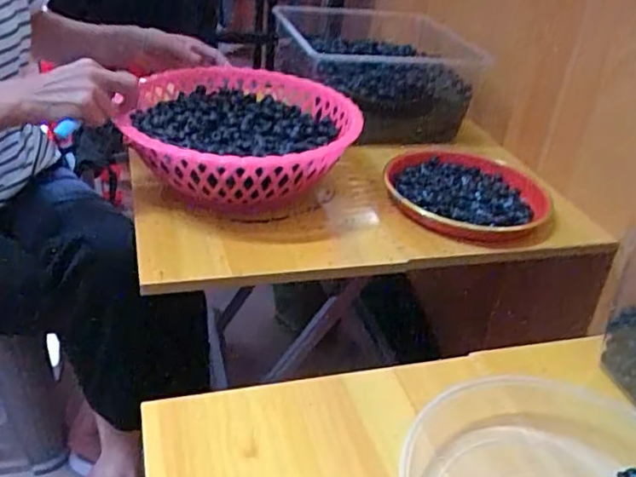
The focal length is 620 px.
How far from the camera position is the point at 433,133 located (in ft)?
3.558

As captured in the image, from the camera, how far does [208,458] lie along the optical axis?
1.490 ft

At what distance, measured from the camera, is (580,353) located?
1.954 ft

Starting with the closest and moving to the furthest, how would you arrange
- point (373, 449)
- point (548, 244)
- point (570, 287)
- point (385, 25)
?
point (373, 449), point (548, 244), point (570, 287), point (385, 25)

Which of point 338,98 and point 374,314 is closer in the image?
point 338,98

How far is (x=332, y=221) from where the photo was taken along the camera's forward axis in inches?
30.80

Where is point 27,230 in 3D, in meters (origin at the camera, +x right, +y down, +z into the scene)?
(-0.356, -0.010, 0.755)

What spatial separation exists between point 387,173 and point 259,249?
0.821 feet

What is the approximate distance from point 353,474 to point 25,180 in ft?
2.070

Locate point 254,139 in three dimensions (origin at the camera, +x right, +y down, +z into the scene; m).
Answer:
(-0.081, -0.126, 0.783)

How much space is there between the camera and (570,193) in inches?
37.88

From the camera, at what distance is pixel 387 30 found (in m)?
1.277

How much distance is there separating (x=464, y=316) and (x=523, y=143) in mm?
305

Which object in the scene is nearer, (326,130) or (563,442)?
(563,442)

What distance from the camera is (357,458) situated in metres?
0.452

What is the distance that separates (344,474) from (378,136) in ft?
2.347

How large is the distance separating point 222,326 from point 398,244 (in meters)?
0.554

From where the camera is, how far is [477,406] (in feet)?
1.638

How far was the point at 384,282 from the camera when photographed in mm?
993

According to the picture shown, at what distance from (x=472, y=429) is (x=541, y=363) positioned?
0.123 m

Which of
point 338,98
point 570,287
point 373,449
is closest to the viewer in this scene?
point 373,449

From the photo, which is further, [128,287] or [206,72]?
[206,72]

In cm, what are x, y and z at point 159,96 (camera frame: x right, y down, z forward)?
(-21.7, -19.4, 84.0)
